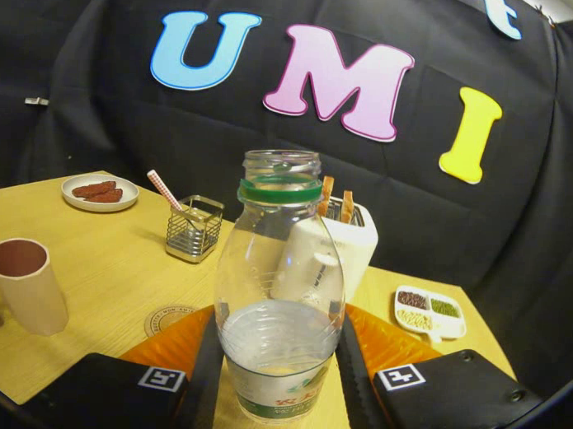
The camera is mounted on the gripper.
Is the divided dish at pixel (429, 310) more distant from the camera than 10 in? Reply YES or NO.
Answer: YES
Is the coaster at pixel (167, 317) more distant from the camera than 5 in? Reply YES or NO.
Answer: YES
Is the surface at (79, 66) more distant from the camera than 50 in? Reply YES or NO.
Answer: NO
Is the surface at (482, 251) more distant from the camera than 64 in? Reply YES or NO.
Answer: NO
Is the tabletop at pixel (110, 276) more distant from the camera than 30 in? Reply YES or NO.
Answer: NO
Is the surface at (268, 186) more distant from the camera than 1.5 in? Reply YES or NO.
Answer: YES
